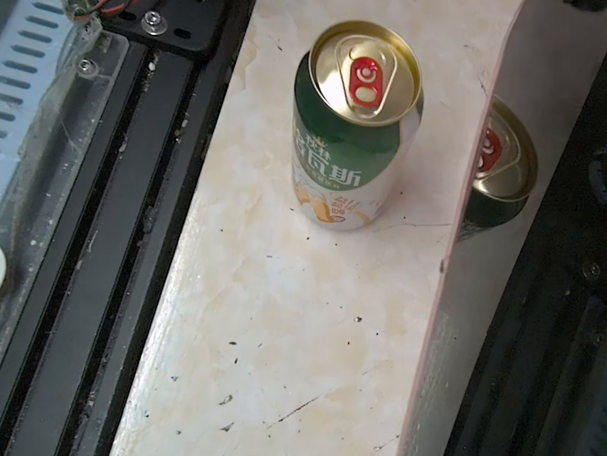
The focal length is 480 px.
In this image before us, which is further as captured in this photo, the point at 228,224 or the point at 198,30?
the point at 198,30

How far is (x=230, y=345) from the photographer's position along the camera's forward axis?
0.983 feet

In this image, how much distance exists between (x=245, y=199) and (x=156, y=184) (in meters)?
0.055

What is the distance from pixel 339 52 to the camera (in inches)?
9.37

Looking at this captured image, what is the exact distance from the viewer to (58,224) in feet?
1.058

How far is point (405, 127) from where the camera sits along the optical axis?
0.232m

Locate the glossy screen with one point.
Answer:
(598, 350)

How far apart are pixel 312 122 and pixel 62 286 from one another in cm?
18.0

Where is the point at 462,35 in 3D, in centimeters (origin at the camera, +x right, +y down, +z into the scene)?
(13.3, -14.7, 39.2)

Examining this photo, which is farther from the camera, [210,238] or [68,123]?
[68,123]

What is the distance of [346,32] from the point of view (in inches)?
9.54

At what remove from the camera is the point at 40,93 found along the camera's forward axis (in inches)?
13.78

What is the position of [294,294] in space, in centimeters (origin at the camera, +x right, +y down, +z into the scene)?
(-0.3, 4.0, 31.2)

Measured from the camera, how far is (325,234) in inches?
12.87

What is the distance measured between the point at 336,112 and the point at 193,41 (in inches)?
6.75

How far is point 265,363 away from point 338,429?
57 millimetres

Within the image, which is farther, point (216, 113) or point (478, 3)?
point (478, 3)

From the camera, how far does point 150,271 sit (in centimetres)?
31.4
